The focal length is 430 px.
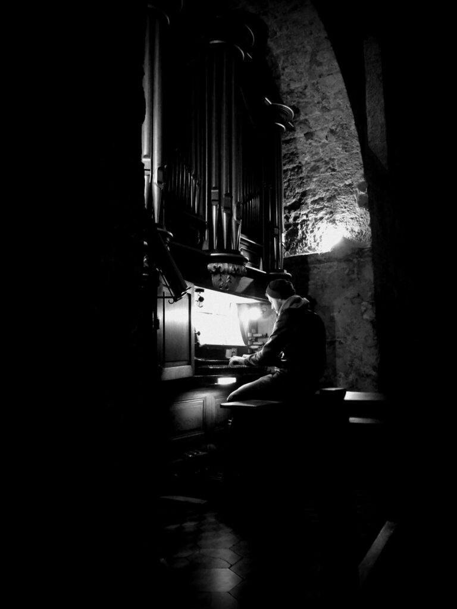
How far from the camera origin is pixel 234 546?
9.83 feet

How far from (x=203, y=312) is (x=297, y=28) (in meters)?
5.71

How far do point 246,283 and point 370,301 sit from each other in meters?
2.24

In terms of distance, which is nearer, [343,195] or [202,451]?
[202,451]

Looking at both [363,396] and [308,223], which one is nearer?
[363,396]

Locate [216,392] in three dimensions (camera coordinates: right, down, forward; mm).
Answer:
(-168, 1209, 5934)

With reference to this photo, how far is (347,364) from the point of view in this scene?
7.57m

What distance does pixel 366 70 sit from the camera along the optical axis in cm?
315

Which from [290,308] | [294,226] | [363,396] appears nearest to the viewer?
[363,396]

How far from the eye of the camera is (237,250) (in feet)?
20.1

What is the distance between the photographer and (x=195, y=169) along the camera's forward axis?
612cm

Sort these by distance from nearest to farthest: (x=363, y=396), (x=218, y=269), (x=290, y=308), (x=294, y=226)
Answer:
(x=363, y=396), (x=290, y=308), (x=218, y=269), (x=294, y=226)

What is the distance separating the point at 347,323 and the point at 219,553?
17.7 feet

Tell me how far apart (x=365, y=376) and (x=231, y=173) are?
4065 mm

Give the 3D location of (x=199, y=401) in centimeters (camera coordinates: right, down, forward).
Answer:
(-38, 126, 561)

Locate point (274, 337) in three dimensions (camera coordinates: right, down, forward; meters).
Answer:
(0.51, 0.37, 4.80)

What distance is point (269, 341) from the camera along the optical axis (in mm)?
4773

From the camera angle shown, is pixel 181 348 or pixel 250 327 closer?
pixel 181 348

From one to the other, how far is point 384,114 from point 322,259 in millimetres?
5101

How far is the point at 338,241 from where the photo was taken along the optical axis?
8.07m

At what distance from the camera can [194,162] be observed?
6160 millimetres

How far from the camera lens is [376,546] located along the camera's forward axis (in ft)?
8.11

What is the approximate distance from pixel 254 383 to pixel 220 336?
8.20ft
